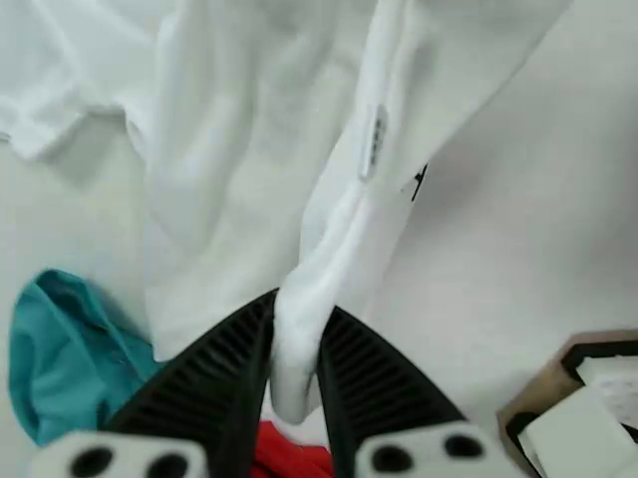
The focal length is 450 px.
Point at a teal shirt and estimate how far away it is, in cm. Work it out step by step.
Location: (60, 349)
Edge pixels: (13, 407), (114, 306)
Size in the image = sqrt((114 - 13)^2 + (407 - 306)^2) = 143 px
Real size ≈ 8.4 cm
Depth = focal length * real size / size in the image = 450 * 8.4 / 143 = 26.4 cm
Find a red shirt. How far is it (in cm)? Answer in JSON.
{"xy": [284, 453], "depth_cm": 26.6}
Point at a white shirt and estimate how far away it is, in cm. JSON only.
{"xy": [250, 169], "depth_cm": 21.9}
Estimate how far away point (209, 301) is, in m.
0.245
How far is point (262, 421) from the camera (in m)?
0.267
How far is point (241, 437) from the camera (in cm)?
9.0
